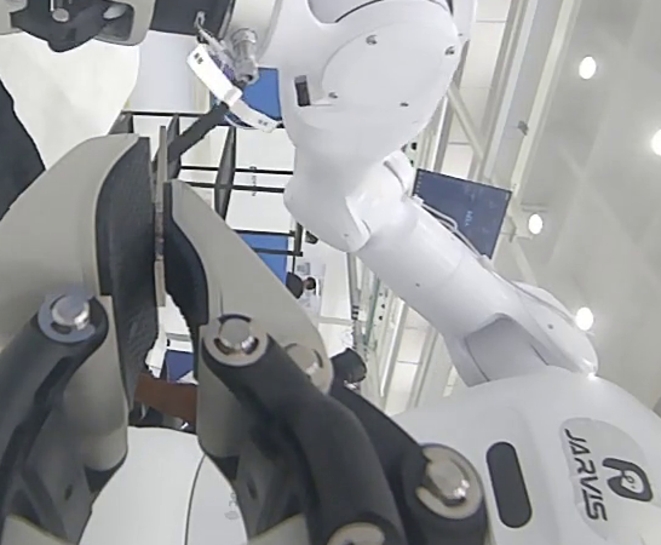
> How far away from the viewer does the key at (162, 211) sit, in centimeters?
~12.2 cm
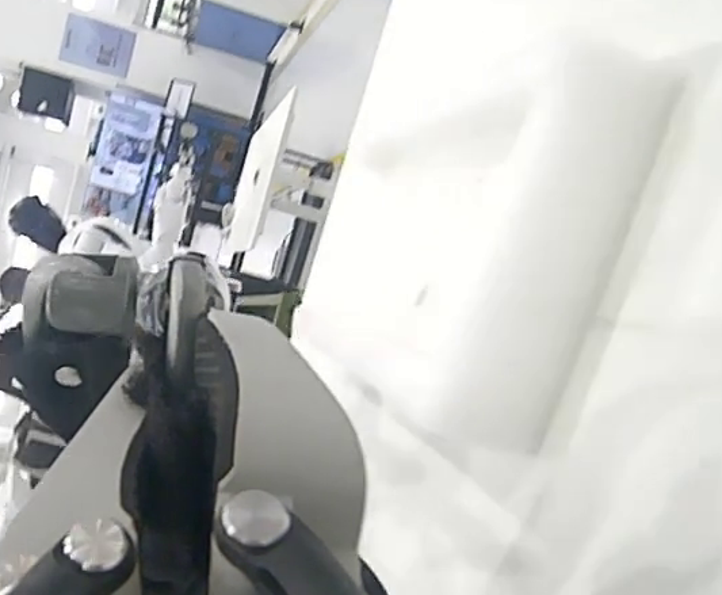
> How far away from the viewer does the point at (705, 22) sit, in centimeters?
~28.4 cm
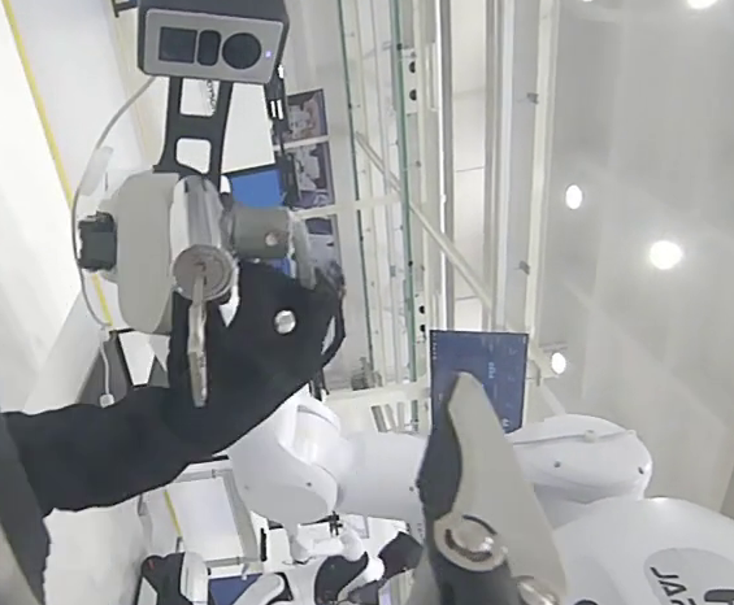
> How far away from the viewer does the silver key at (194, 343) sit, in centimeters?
~18.9 cm
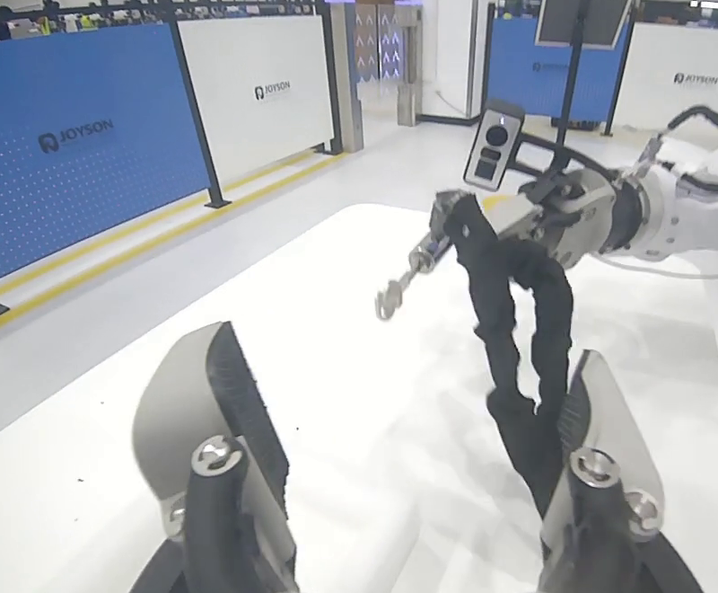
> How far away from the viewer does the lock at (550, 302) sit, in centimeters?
~24.9 cm
